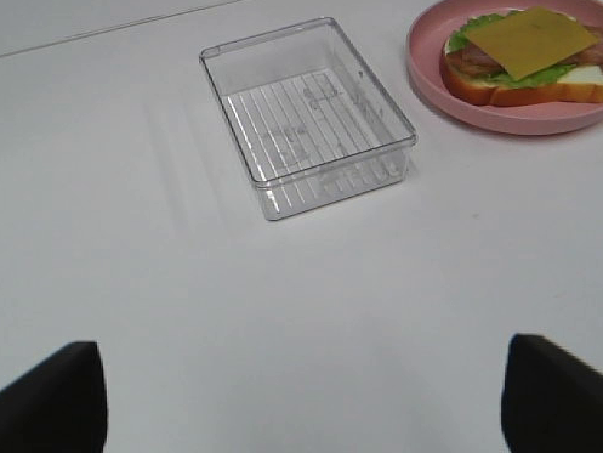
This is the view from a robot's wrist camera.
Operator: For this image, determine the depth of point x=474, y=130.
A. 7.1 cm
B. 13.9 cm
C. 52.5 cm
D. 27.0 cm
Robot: C.
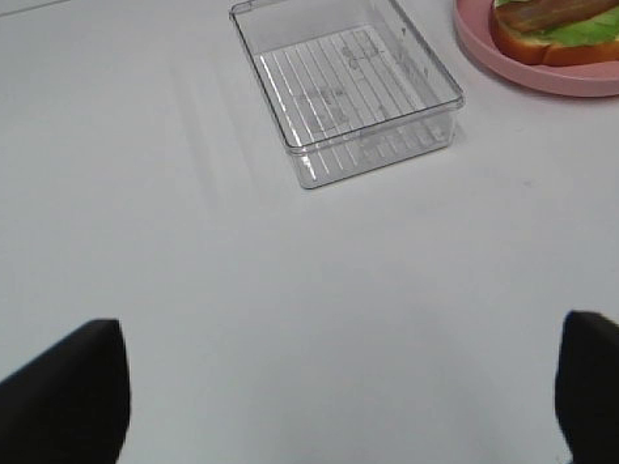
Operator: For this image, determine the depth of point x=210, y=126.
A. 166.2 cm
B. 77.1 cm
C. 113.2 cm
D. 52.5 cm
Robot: D.
